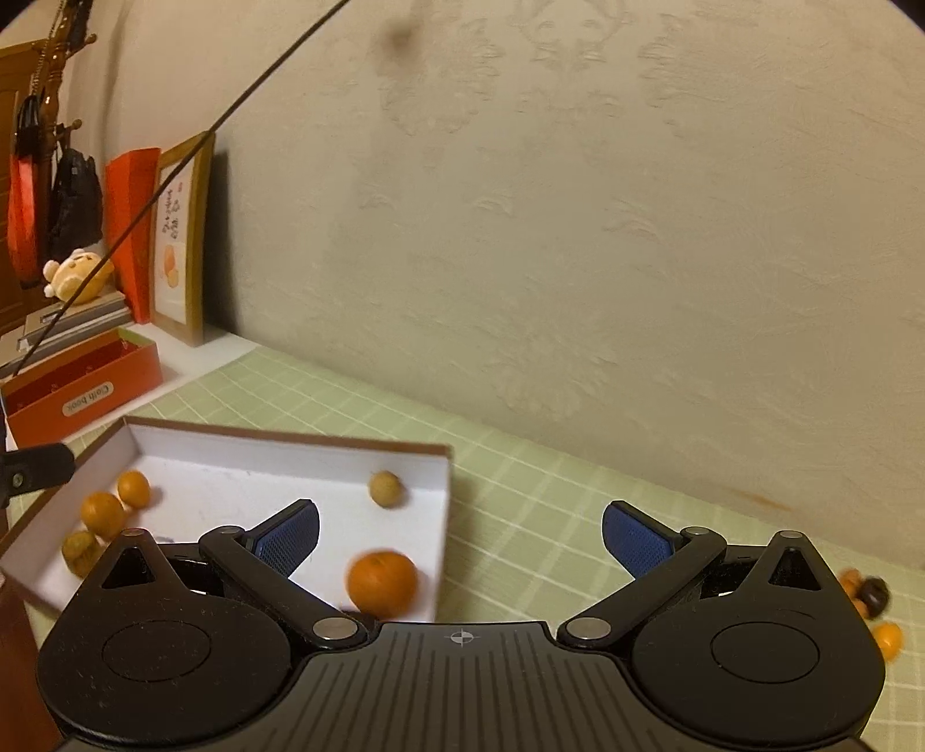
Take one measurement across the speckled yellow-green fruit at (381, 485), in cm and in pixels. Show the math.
Actual size ≈ 2.8 cm
Edge pixels: (372, 476), (399, 503)
Size in the image = √((399 - 372)² + (503 - 476)²) = 38 px
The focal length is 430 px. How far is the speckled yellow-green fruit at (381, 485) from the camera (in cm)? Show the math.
Distance = focal length · actual size / size in the image = 430 · 2.8 / 38 = 31.7 cm
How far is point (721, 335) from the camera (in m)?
0.295
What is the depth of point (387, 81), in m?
0.355
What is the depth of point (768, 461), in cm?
30.2
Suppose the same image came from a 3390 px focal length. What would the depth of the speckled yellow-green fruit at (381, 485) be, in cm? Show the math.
Distance = focal length · actual size / size in the image = 3390 · 2.8 / 38 = 249.8 cm
